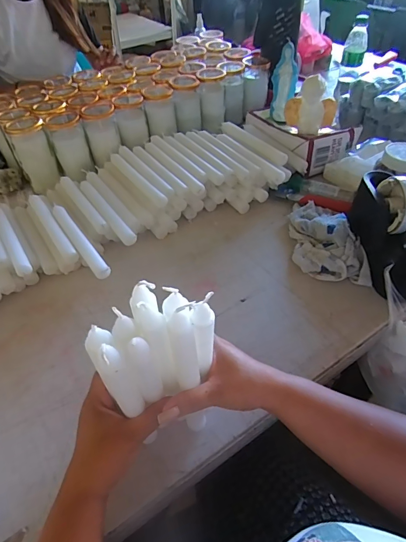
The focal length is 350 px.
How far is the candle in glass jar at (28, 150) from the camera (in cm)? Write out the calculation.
Endpoints: (17, 118), (46, 192)
Actual size: about 16.1 cm
Apparent size = sqrt((46 - 17)^2 + (192 - 118)^2) = 79 px
Distance from the camera = focal length * actual size / apparent size = 350 * 16.1 / 79 = 71.3 cm
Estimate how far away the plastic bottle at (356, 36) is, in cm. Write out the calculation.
Endpoints: (362, 13), (351, 67)
Actual size: about 14.6 cm
Apparent size = sqrt((362 - 351)^2 + (67 - 13)^2) = 55 px
Distance from the camera = focal length * actual size / apparent size = 350 * 14.6 / 55 = 92.9 cm
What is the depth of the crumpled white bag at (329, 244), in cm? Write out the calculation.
Endpoints: (294, 205), (371, 286)
Actual size: about 18.2 cm
Apparent size = sqrt((371 - 294)^2 + (286 - 205)^2) = 112 px
Distance from the camera = focal length * actual size / apparent size = 350 * 18.2 / 112 = 56.9 cm
